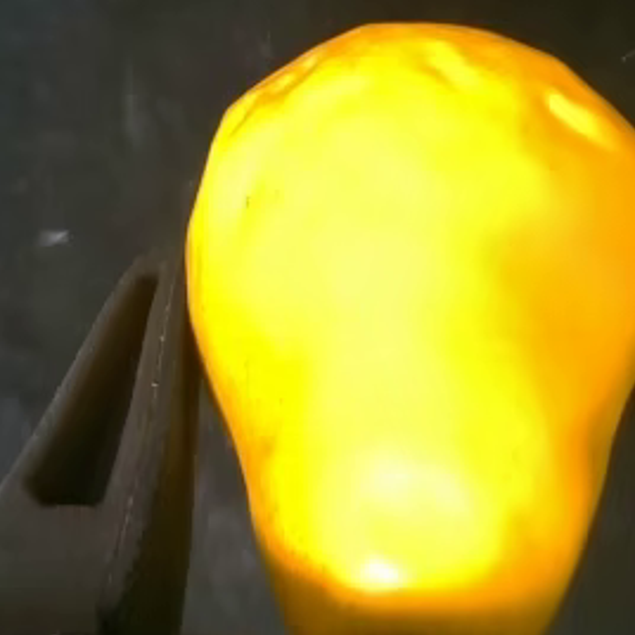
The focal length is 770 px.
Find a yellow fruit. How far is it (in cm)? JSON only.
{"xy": [432, 235], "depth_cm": 7.9}
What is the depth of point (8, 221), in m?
0.15
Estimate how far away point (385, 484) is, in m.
0.07
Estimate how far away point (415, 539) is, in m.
0.07
